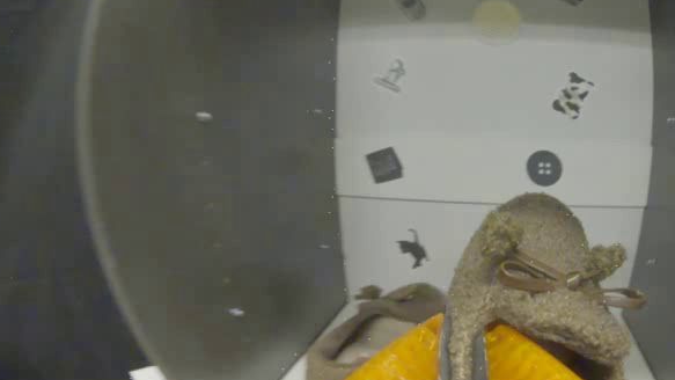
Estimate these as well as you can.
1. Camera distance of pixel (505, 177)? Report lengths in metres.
0.345 m
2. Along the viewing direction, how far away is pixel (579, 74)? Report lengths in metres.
0.293 m
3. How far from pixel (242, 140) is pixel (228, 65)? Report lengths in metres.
0.066 m
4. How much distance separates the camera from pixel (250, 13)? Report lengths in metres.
0.263 m
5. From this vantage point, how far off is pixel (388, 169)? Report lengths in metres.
0.391 m
